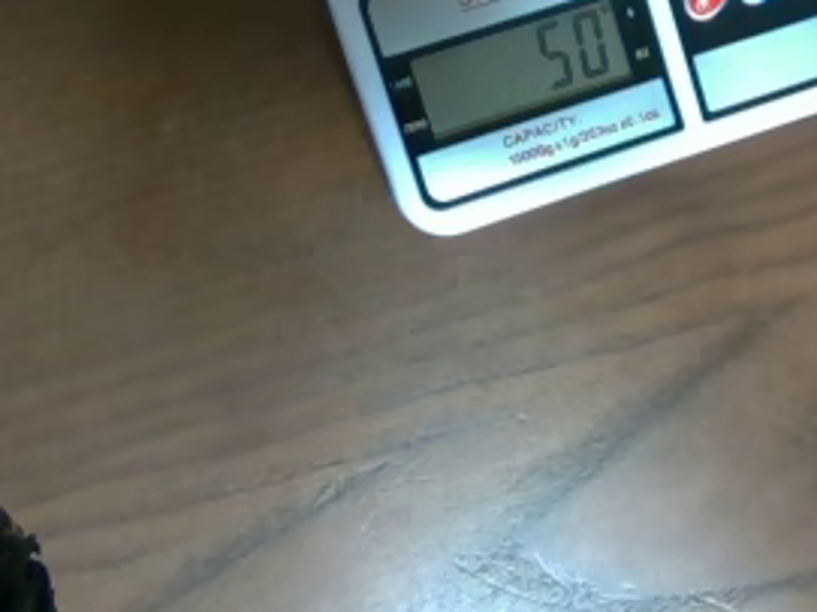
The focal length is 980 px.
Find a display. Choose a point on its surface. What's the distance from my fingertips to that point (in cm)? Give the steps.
Where the fingertips would meet: pixel (502, 579), depth ~ 9.5 cm
Display: pixel (550, 61), depth ~ 23.8 cm
Ahead = object depth - fingertip depth = 23.8 - 9.5 = 14.3 cm
Right of the fingertips ~ 1.0 cm
Down from the fingertips ~ -7.5 cm
Total distance = sqrt(ahead**2 + right**2 + down**2) = sqrt(14.3**2 + 1.0**2 + (-7.5)**2) = 16.2 cm
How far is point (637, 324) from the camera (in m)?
0.258
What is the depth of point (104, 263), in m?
0.239
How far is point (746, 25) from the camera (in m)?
0.247
